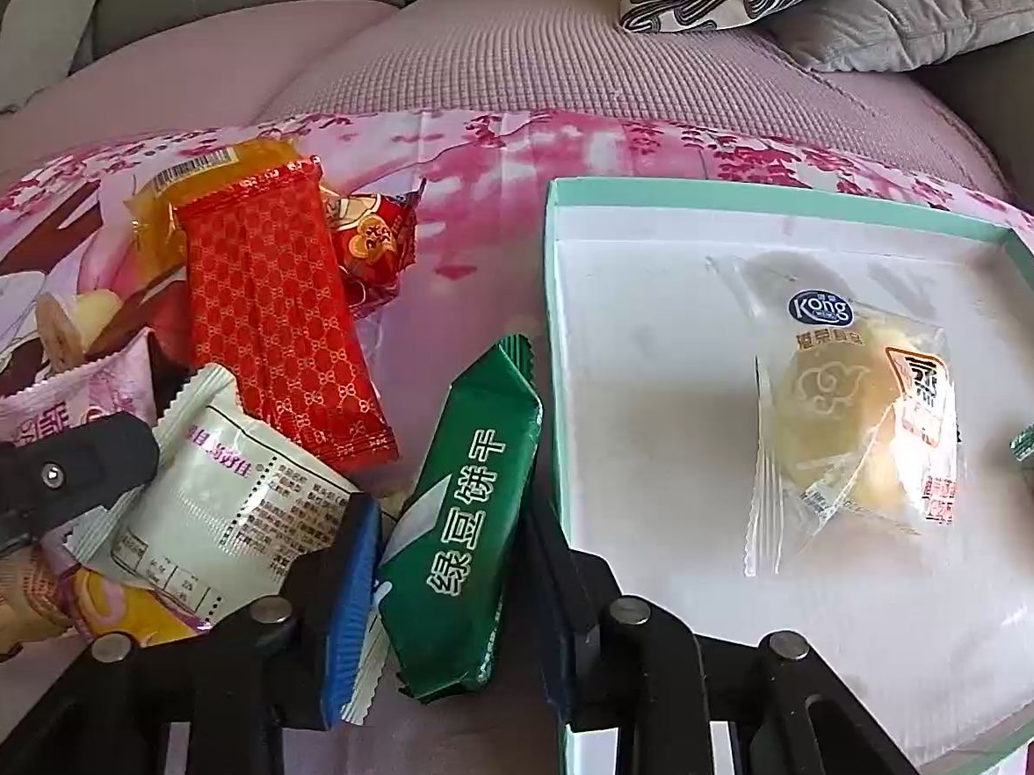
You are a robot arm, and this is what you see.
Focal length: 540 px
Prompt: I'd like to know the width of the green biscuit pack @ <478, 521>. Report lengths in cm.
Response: 2.4 centimetres

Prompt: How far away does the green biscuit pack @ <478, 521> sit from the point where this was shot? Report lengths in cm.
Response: 10.9 centimetres

